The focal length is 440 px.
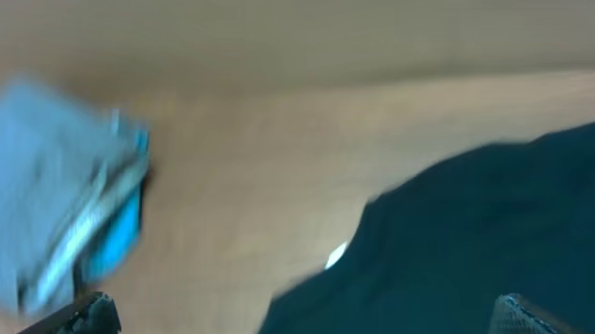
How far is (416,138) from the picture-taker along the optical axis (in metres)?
0.575

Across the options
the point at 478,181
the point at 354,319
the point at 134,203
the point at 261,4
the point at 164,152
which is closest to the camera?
the point at 354,319

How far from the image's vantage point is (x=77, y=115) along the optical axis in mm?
617

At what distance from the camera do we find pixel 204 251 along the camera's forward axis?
0.568 m

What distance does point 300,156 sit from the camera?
1.998ft

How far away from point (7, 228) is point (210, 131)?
293 millimetres

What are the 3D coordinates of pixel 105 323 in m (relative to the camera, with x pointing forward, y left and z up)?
(0.091, 0.039, -0.032)

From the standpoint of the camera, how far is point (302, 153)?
61.0 cm

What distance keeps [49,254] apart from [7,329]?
151 mm

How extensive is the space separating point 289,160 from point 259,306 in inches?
7.79

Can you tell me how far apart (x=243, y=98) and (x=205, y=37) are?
0.374 feet

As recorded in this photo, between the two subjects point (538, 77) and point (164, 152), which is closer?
point (538, 77)

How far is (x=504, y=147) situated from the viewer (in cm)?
53.5

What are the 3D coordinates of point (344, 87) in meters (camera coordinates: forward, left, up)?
(0.653, -0.070, 0.118)

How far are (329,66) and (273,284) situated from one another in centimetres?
32.3

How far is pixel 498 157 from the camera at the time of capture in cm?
53.1

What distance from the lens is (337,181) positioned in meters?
0.571

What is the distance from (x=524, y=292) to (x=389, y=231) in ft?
0.496

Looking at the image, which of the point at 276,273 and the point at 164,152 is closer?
the point at 276,273

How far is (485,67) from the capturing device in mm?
606

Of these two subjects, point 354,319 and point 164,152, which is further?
point 164,152

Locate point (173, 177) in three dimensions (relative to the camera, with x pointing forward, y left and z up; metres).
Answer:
(0.647, 0.179, -0.015)

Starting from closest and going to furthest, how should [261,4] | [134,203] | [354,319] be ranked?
1. [354,319]
2. [261,4]
3. [134,203]
